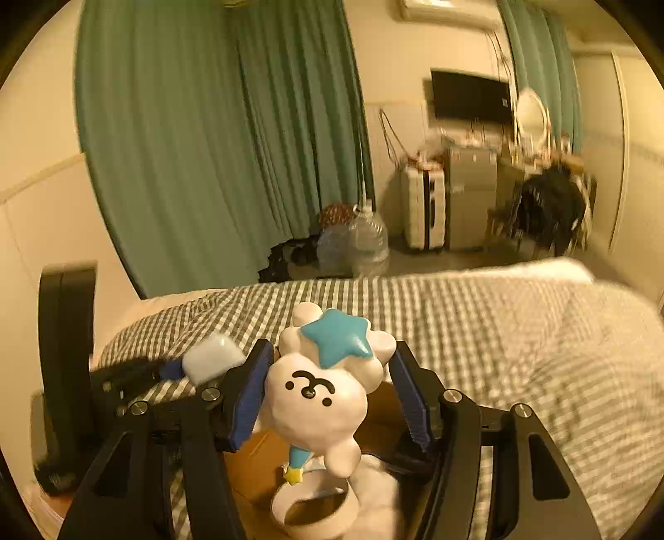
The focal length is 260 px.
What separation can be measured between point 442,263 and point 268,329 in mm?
1625

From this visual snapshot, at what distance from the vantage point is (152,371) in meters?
0.155

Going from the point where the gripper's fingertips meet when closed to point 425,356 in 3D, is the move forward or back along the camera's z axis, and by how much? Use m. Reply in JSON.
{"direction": "forward", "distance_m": 0.215}

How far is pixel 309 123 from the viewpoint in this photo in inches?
74.04

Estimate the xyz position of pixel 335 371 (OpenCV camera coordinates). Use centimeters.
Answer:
(0.1, 3.4, 8.9)

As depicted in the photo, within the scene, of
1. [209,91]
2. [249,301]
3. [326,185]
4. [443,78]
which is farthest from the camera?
[326,185]

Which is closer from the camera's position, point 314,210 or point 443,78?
point 443,78

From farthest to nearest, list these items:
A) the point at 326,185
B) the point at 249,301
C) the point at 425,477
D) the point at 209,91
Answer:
the point at 326,185, the point at 209,91, the point at 249,301, the point at 425,477

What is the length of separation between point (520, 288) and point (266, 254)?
1.910m

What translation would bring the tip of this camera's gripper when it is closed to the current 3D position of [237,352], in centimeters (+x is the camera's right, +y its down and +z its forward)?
(-7.3, 2.0, 5.2)

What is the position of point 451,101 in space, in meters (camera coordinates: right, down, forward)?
(0.962, -1.421, 1.519)

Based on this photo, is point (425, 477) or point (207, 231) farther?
point (207, 231)

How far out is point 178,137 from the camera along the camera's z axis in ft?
3.110

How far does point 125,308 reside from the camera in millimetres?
645

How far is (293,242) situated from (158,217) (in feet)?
4.899

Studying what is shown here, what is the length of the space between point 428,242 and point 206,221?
1525mm

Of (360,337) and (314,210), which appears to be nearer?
(360,337)

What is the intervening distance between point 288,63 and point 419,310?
2.216 m

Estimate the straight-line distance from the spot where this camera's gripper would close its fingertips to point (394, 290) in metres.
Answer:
0.350

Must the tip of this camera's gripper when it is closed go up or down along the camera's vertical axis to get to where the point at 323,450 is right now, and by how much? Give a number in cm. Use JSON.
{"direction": "down", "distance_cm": 2.8}

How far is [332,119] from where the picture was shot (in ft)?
6.099

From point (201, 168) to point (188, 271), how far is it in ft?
1.860

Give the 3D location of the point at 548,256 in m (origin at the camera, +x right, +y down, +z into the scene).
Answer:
(1.162, -0.116, 0.999)

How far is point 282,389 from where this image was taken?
0.083m

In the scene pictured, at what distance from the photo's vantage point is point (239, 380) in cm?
7.7

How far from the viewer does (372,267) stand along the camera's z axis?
67.04 inches

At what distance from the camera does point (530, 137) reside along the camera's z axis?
1451 mm
